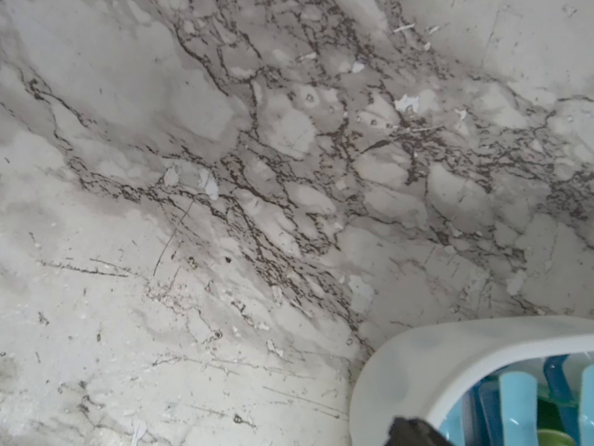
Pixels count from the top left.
Question: Which is more close to camera, the spot at pixel (x=568, y=27) or the spot at pixel (x=513, y=386)?
(A) the spot at pixel (x=513, y=386)
(B) the spot at pixel (x=568, y=27)
Answer: (A)

Question: In three-dimensional space, how far apart are the spot at pixel (x=19, y=238) and the spot at pixel (x=195, y=41)?
(A) 7.8 cm
(B) 5.2 cm
(C) 3.4 cm
(D) 11.6 cm
Answer: (D)

Question: What distance separates the spot at pixel (x=195, y=41) from the camera?
(A) 18.7 cm
(B) 32.5 cm
Answer: (A)

